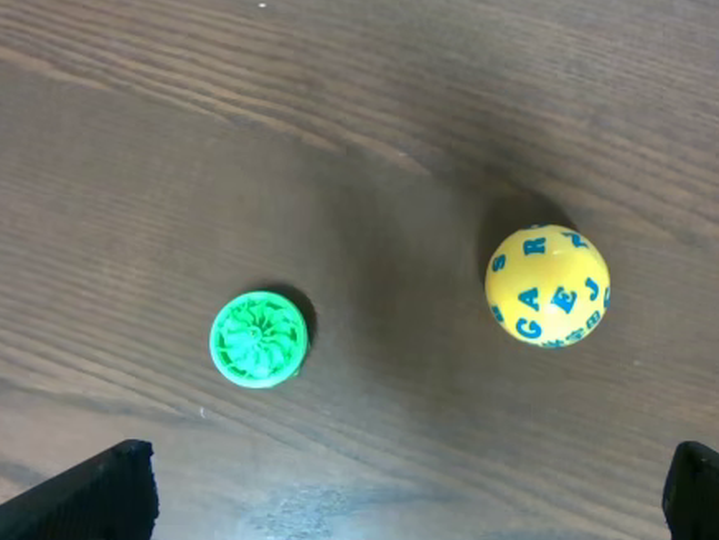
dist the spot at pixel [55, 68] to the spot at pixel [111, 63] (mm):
36
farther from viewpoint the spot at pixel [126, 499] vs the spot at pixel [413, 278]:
spot at pixel [413, 278]
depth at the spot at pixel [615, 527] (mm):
280
